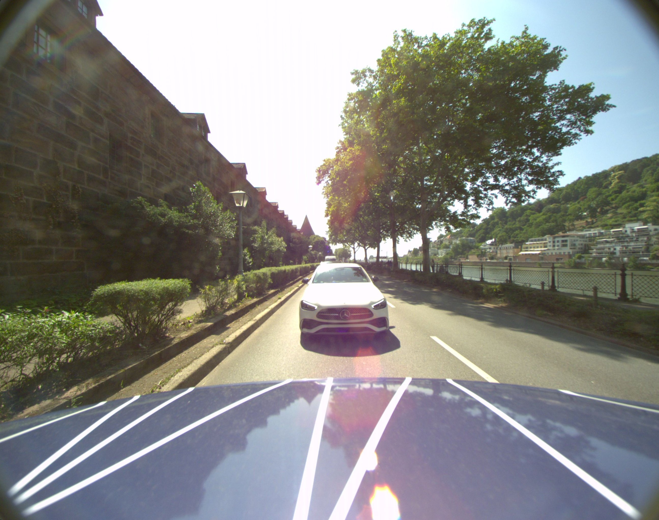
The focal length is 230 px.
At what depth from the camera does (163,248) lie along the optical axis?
349 inches

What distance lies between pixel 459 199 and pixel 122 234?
26.8 meters

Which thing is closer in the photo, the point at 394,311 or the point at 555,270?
the point at 394,311

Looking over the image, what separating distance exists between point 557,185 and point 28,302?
25.6m

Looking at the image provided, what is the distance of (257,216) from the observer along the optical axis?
24935 millimetres

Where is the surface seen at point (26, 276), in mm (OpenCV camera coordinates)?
(-7768, 343, 5912)

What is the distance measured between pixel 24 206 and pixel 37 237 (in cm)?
78

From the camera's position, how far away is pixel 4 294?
547 cm

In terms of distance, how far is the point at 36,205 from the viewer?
6.12 m

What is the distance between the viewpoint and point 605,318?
5105 mm

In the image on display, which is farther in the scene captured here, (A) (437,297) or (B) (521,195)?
(B) (521,195)

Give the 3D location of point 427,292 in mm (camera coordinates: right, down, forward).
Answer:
(5175, 1601, 12429)

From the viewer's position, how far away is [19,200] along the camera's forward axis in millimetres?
5765

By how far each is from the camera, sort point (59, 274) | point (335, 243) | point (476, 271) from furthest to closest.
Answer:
point (335, 243)
point (476, 271)
point (59, 274)

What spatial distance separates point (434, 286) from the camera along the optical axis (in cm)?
1335

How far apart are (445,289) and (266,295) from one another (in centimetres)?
918

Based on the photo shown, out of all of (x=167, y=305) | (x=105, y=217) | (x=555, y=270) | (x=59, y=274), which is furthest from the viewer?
(x=555, y=270)

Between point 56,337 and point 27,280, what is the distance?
20.4 feet

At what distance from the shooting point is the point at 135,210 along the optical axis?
7617 millimetres

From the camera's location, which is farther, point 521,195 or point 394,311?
point 521,195

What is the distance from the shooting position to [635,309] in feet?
24.1

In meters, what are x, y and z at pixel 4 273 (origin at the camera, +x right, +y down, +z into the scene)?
(-7.79, 0.25, 5.53)

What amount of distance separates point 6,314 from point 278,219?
3134 centimetres
